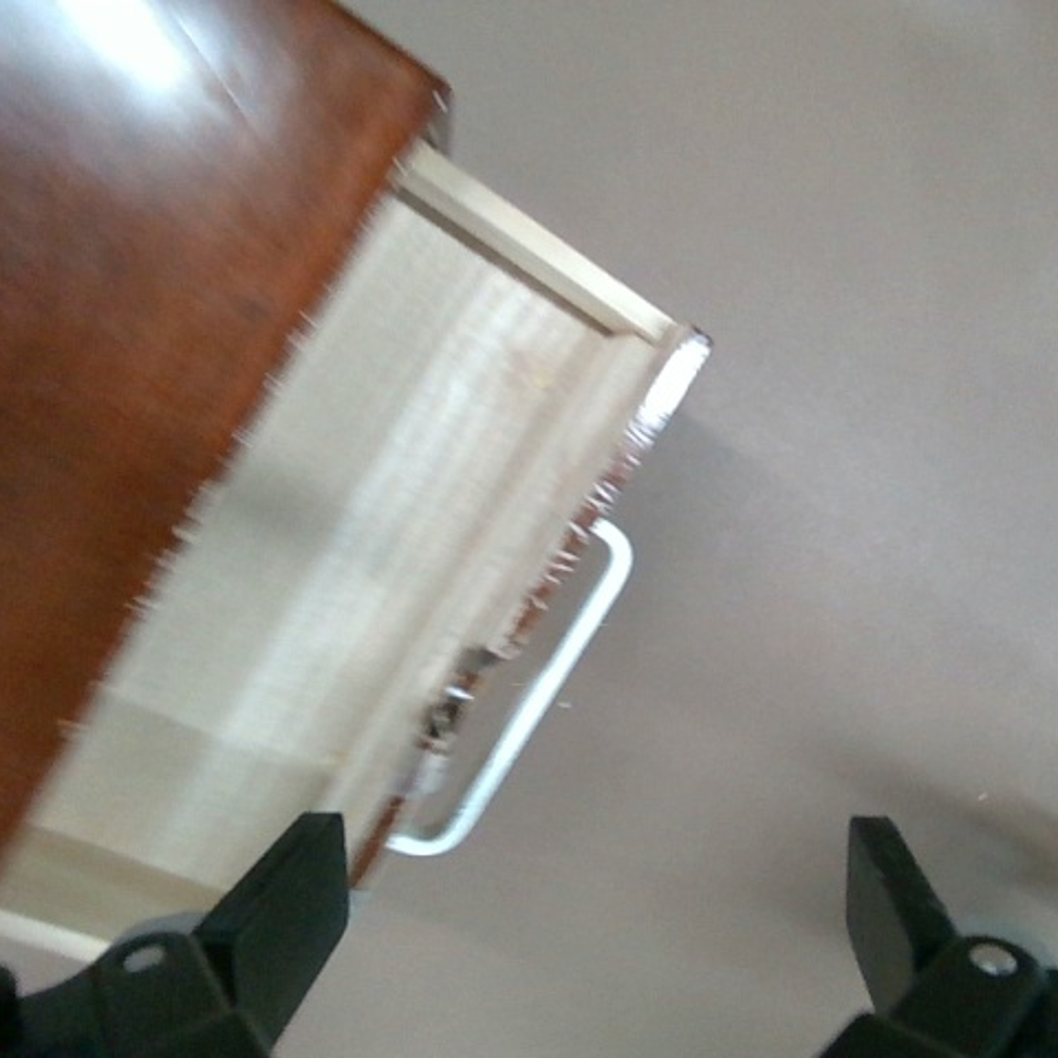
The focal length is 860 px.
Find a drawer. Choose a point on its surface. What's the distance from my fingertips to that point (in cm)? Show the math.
Where the fingertips would meet: at (597, 861), depth ≈ 16.4 cm
Drawer: at (459, 413), depth ≈ 36.2 cm
Forward = object depth − fingertip depth = 36.2 − 16.4 = 19.8 cm
Right of the fingertips ≈ -7.1 cm
Down from the fingertips ≈ -11.5 cm
Straight-line distance = √(forward² + right² + down²) = √(19.8² + (-7.1)² + (-11.5)²) = 24.0 cm
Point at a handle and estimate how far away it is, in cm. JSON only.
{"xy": [607, 596], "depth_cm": 51.2}
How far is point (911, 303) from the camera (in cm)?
52.4
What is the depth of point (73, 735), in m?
0.263
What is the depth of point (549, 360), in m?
0.363
